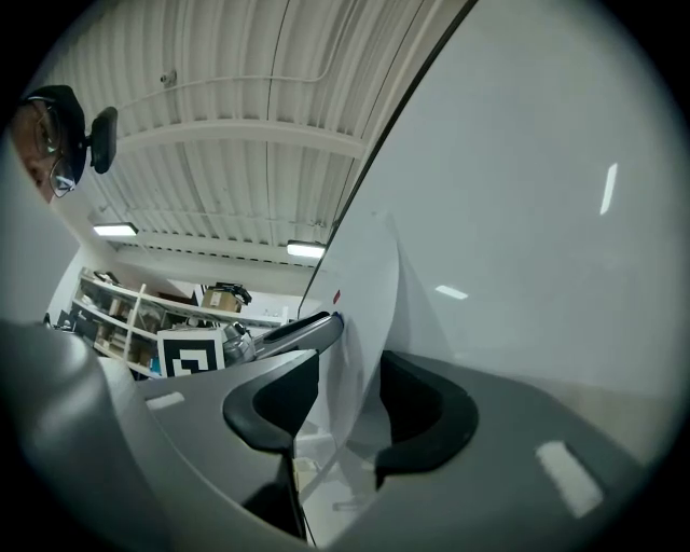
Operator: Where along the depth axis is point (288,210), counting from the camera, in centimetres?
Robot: About 166.7 cm.
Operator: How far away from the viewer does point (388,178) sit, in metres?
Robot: It's about 0.152 m away.
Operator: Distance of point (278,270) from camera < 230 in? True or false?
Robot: True
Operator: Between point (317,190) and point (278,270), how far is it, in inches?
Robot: roughly 55.6 in
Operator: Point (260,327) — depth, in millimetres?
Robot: 1902 mm or so.
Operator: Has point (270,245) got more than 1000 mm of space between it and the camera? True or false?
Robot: True
